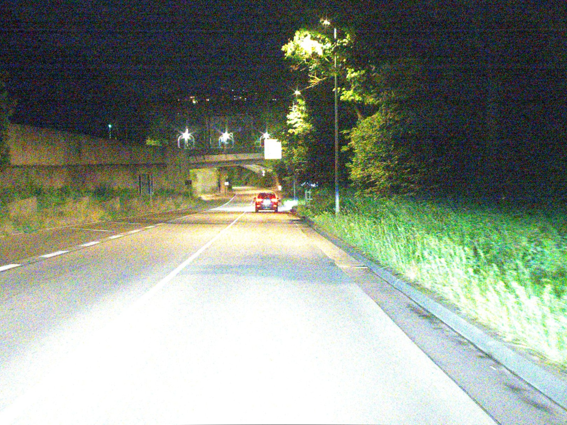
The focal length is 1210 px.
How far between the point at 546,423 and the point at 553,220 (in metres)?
10.1

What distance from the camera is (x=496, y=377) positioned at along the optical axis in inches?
403

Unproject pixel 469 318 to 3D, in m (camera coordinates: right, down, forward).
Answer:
(2.05, 1.16, 13.34)

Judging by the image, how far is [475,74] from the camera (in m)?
27.5

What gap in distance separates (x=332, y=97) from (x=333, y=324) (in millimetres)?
44650

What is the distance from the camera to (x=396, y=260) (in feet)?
73.6

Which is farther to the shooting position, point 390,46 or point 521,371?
point 390,46

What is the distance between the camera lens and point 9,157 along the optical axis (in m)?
45.3

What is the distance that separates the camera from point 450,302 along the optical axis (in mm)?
15265

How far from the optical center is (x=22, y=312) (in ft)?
50.1

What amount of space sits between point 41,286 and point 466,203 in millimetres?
13289

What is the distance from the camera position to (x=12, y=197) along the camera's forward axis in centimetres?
4691

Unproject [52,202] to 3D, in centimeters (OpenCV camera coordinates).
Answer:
(-1026, -45, 5398)

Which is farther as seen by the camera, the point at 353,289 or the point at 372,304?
the point at 353,289

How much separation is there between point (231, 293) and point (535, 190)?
7926 millimetres

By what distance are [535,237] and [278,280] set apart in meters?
4.59

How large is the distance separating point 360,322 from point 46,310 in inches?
161

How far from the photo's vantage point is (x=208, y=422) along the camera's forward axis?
8.11 metres

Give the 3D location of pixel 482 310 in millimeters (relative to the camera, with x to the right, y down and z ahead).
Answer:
(2148, 1053, 13143)

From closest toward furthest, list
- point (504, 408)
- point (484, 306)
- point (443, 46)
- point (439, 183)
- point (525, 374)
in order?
point (504, 408) → point (525, 374) → point (484, 306) → point (443, 46) → point (439, 183)

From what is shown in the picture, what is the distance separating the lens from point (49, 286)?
19328 mm

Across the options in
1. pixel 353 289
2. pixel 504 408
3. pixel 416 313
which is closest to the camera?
pixel 504 408

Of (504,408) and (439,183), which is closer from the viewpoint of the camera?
(504,408)
